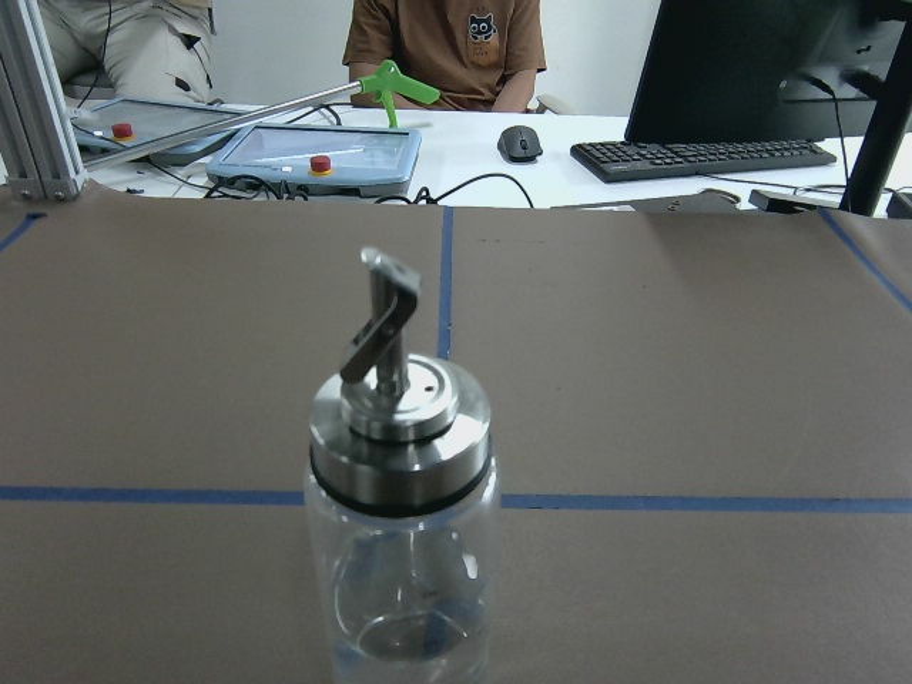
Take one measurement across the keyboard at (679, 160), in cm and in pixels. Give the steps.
Actual span ≈ 45.6 cm
Edge pixels: (579, 162), (834, 159)
Span in the image = sqrt((834 - 579)^2 + (162 - 159)^2) = 255 px
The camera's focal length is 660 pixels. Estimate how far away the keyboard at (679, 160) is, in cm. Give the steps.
Depth = focal length * actual span / span in the image = 660 * 45.6 / 255 = 118.0 cm
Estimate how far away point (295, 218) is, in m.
0.656
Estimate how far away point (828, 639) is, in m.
0.313
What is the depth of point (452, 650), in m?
0.224
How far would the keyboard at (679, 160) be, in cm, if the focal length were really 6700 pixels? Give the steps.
Depth = focal length * actual span / span in the image = 6700 * 45.6 / 255 = 1198.1 cm
